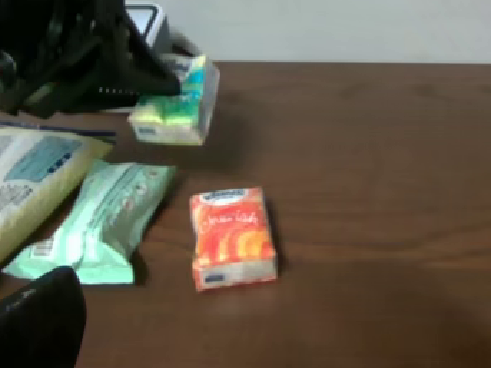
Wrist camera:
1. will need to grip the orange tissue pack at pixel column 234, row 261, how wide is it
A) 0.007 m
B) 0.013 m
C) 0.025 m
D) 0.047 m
D) 0.047 m
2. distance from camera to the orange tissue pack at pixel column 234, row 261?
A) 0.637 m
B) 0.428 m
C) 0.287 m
C) 0.287 m
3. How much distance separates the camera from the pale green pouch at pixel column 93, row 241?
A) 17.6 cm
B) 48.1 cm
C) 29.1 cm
C) 29.1 cm
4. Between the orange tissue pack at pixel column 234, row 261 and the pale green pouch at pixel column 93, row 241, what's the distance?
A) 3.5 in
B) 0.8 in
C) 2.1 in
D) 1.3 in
A) 3.5 in
